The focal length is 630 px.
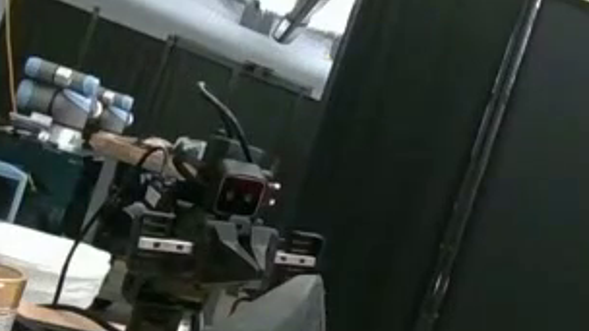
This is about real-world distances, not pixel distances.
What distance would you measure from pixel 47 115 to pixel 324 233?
4.946 feet

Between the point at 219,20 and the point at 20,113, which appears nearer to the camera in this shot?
the point at 20,113

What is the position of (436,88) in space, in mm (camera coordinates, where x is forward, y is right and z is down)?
(1566, 361, -197)

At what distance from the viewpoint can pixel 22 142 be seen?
8.754ft

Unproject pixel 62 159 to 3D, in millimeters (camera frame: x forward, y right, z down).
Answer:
(2683, -872, -19)

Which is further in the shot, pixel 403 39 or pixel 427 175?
pixel 403 39

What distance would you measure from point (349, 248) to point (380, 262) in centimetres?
9.9

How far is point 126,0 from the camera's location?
4.771 meters

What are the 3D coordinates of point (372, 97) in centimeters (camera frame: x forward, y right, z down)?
(168.2, 21.3, -18.0)

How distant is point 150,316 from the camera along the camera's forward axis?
2.453 ft

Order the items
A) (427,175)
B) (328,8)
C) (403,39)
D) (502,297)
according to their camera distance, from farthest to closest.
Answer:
(328,8), (403,39), (427,175), (502,297)

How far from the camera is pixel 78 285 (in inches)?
81.44

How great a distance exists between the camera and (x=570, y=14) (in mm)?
1426

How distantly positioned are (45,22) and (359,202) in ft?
9.702

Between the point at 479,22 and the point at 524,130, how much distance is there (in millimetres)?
298

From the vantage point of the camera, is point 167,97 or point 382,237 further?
point 167,97

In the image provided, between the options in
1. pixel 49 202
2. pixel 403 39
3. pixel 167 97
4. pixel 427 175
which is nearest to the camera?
pixel 427 175

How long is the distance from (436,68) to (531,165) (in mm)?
350

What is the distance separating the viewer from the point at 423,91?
5.213 ft

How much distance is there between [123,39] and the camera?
14.207 feet

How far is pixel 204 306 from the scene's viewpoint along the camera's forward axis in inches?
30.46

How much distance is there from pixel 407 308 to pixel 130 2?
385.0 centimetres

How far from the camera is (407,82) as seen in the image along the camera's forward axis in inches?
63.97
